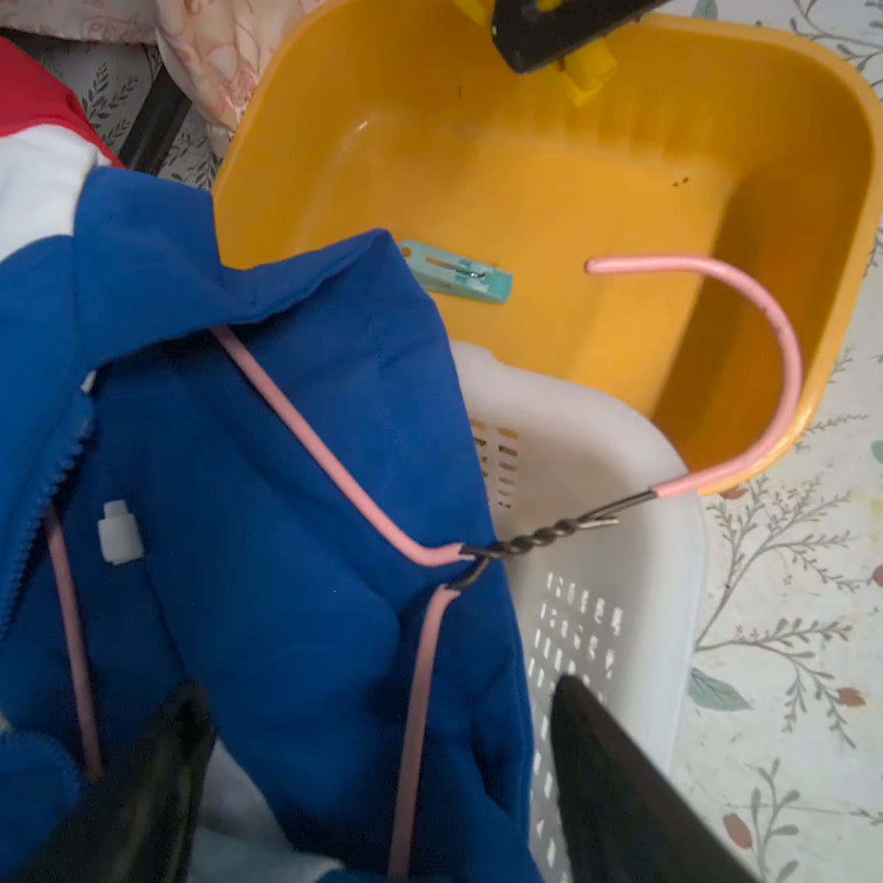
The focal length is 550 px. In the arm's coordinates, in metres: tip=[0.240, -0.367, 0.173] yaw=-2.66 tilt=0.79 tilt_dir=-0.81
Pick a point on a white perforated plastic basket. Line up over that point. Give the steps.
White perforated plastic basket: pixel (610, 589)
Spot straight below the gripper: (421, 662)
Offset right in the image ≈ 0.047 m
Offset up in the image ≈ 0.015 m
Image right, in the arm's axes = (cos(yaw), sin(yaw)) = (cos(-2.66), sin(-2.66)) = (-0.886, -0.463)
Image up, in the arm's axes = (-sin(yaw), cos(yaw)) = (0.463, -0.886)
Move = offset right · image right + offset up · image up = 0.047 · (-0.886, -0.463) + 0.015 · (0.463, -0.886) = (-0.035, -0.035) m
Goal = tip + move = (0.240, -0.367) + (-0.035, -0.035) = (0.205, -0.402) m
Distance to move = √((-0.035)² + (-0.035)²) = 0.049 m
Lined up before moving (within 0.02 m)? 0.049 ≥ 0.02, so no
